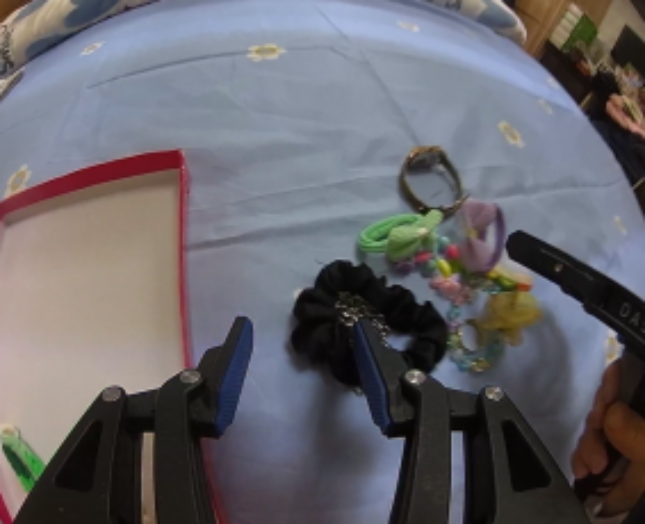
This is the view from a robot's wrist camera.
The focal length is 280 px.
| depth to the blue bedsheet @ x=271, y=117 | 8 inches |
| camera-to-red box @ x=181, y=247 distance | 5 inches |
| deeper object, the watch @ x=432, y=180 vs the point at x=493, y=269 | The watch @ x=432, y=180 |
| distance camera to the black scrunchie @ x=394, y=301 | 6 inches |
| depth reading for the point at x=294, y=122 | 8 inches |
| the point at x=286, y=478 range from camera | 4 inches |
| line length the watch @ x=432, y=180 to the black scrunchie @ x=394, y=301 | 5 inches |
